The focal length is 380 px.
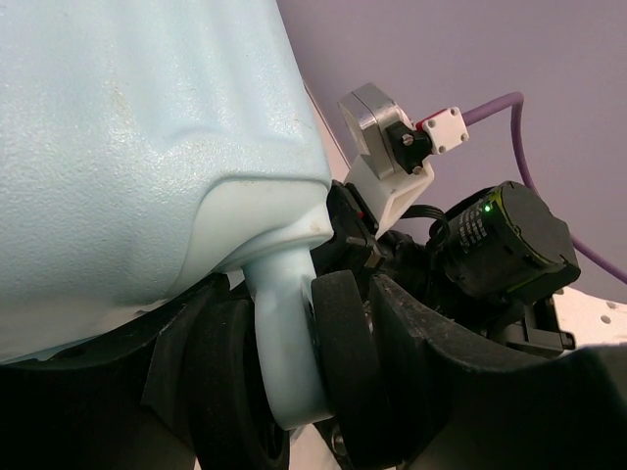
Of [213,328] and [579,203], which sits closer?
[213,328]

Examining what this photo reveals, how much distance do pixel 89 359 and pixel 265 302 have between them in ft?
0.171

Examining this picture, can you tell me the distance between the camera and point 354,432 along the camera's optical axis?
0.087 metres

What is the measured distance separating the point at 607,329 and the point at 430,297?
0.493ft

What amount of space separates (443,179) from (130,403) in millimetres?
615

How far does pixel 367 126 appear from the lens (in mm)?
194

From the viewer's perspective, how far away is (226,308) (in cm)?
10.2

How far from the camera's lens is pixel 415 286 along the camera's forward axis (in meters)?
0.244

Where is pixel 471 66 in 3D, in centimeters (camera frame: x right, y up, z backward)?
(22.5, 24.5, -54.0)

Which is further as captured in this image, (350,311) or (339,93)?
(339,93)

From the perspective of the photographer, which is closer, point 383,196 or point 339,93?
point 383,196

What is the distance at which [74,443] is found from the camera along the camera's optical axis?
0.055 m

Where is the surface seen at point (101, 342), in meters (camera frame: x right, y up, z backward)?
(-0.046, -0.023, -0.081)

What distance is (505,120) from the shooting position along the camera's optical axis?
544mm

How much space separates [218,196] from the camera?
94mm

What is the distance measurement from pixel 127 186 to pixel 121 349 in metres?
0.034

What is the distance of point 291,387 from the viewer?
10.1 centimetres

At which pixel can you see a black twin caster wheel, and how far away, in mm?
(343, 362), 92 mm

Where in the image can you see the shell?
[127, 147]
